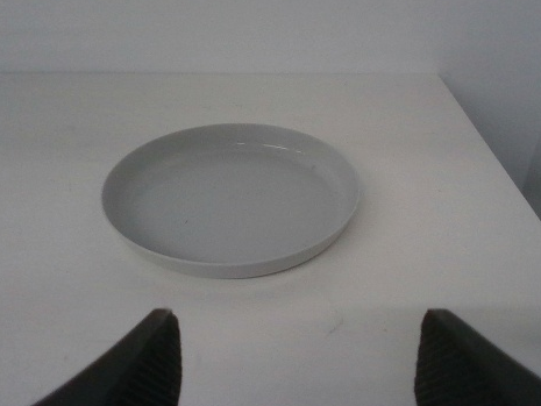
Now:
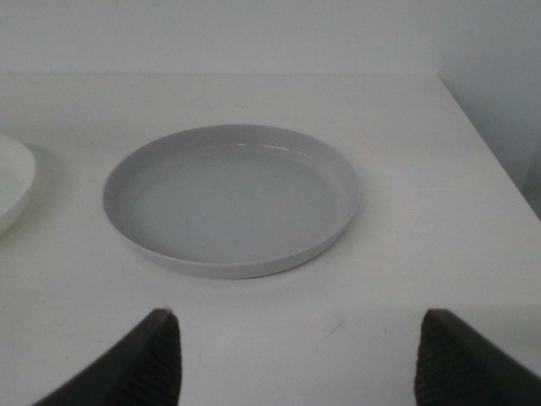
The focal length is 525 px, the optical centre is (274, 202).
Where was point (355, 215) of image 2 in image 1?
[355, 215]
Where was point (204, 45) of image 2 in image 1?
[203, 44]
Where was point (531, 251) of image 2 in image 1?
[531, 251]
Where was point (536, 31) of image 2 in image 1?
[537, 30]
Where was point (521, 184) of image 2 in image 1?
[522, 183]
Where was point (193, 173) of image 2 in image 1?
[193, 173]
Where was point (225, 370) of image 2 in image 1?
[224, 370]
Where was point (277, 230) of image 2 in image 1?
[277, 230]
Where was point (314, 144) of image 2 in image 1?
[314, 144]
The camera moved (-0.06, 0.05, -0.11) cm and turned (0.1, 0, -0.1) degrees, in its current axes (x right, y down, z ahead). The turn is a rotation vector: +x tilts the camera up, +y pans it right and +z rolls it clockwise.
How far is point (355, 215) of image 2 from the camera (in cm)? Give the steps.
In image 1: (355, 215)
Lens distortion: small
Without the rotation = (355, 215) rotated by (-0.1, 0, 0.1) degrees = (355, 216)
Parallax in y = 216 − 215 = 1 px, too small to triangulate
Depth by eye ≈ 39.5 cm
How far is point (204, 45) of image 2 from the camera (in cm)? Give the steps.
In image 1: (203, 44)
Lens distortion: small
Without the rotation = (203, 44) rotated by (-0.1, 0, 0.1) degrees = (203, 45)
Parallax in x = 203 − 204 = -1 px, too small to triangulate
Depth by eye ≈ 60.7 cm
